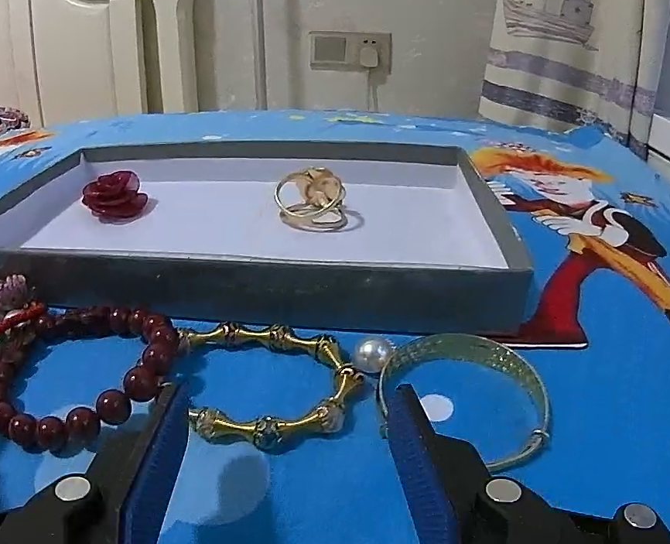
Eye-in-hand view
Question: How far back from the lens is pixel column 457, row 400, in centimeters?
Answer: About 16.0 centimeters

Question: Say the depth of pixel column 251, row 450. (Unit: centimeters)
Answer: About 14.0 centimeters

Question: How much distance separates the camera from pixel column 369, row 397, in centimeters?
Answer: About 16.1 centimeters

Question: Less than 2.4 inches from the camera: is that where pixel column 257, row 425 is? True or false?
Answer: False

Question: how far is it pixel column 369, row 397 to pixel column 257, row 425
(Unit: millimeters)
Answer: About 42 millimeters

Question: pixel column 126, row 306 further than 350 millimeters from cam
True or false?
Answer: False

